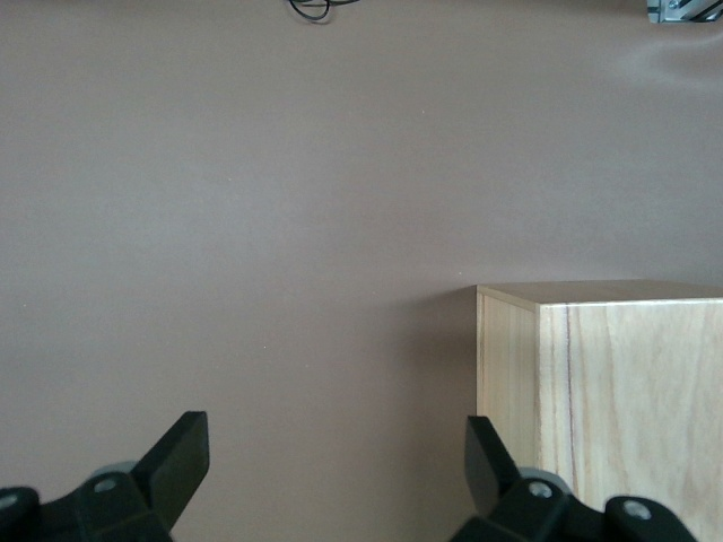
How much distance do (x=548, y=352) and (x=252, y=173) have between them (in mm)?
448

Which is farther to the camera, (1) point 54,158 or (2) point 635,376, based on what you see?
(1) point 54,158

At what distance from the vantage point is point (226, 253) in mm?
625

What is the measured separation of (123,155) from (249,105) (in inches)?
7.48

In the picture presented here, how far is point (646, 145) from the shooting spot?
635 mm

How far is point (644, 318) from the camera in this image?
431 millimetres

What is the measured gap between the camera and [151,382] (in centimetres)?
63.3

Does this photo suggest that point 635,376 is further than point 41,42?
No

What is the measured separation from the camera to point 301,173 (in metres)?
0.62

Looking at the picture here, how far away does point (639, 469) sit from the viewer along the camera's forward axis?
442 millimetres

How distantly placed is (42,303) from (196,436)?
630mm

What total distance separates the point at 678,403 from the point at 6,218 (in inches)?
34.09

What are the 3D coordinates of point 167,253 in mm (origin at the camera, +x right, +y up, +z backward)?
(-282, 32, -623)

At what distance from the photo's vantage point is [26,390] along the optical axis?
0.63 metres

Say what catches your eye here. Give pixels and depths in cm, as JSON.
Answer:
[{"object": "box", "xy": [633, 396], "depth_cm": 43.6}]

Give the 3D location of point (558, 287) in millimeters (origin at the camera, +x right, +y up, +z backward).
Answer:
(257, -15, -578)

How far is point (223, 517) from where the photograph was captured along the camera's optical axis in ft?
2.13
